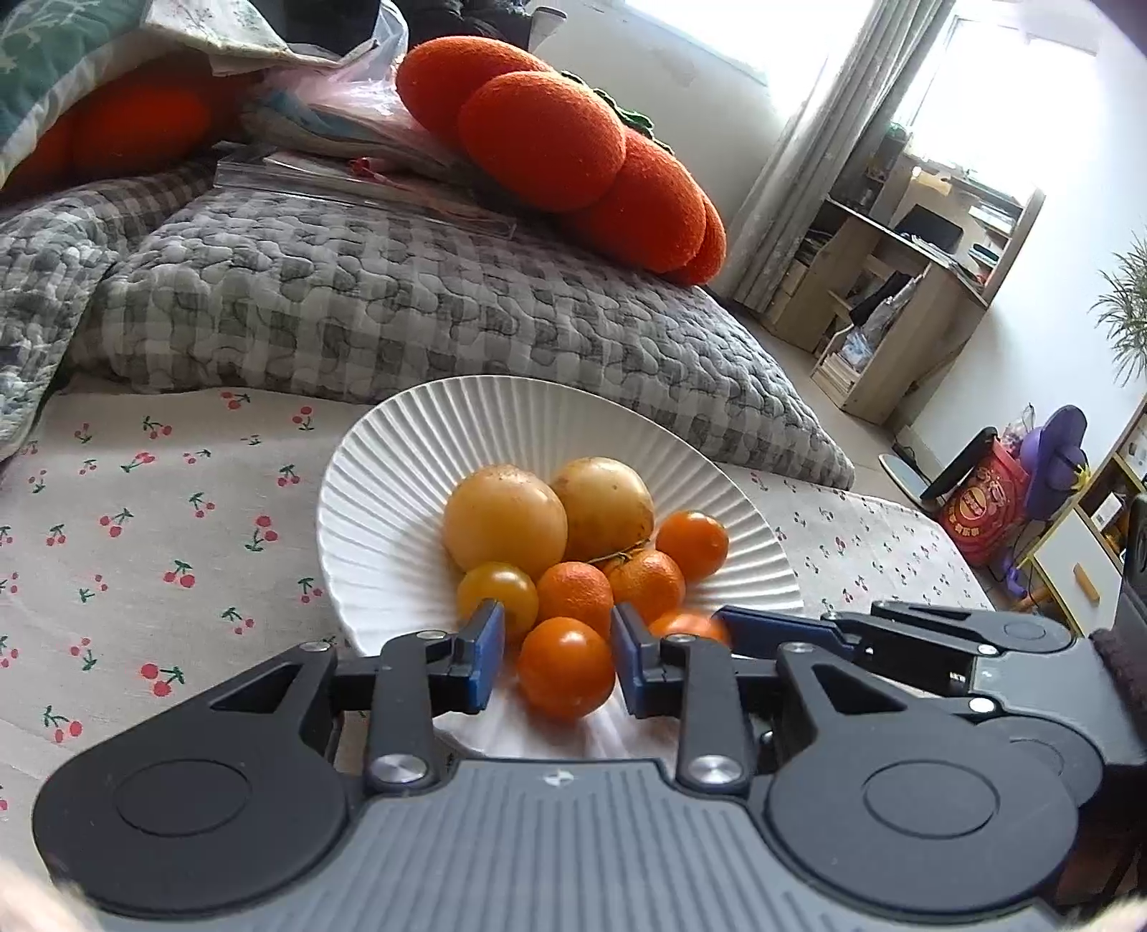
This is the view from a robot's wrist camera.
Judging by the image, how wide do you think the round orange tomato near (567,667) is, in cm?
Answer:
3.1 cm
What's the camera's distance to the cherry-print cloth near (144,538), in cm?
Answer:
17.3 cm
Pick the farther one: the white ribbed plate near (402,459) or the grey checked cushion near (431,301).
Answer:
The grey checked cushion
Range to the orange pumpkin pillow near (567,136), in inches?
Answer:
12.6 in
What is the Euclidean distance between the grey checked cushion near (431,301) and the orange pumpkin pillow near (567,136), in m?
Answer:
0.170 m
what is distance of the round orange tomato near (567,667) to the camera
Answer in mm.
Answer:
155 mm
